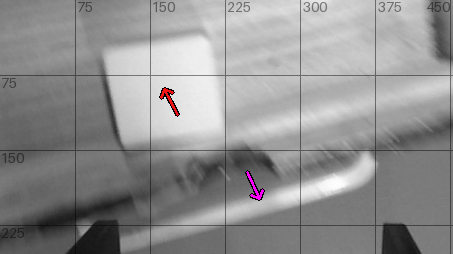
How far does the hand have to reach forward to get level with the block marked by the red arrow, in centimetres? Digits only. 7.1
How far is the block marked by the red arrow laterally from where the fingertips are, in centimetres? left 5.0
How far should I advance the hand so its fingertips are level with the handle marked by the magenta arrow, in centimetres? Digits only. 8.8
